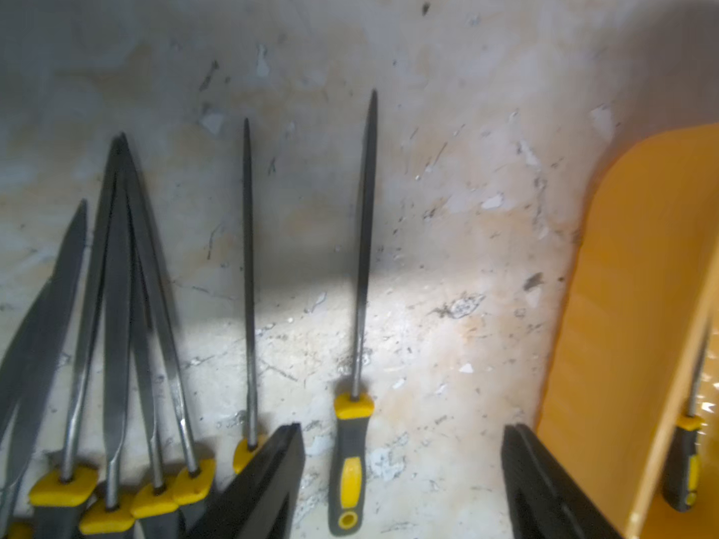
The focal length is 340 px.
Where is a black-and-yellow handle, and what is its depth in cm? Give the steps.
Position in the image: (680, 477)
Endpoints: (677, 510), (688, 416)
Apparent size = sqrt((688 - 677)**2 + (510 - 416)**2) = 95 px
Actual size ~ 5.9 cm
Depth = focal length * actual size / apparent size = 340 * 5.9 / 95 = 21.1 cm
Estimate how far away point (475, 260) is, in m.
0.16
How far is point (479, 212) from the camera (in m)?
0.15
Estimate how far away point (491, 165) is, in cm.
14.7
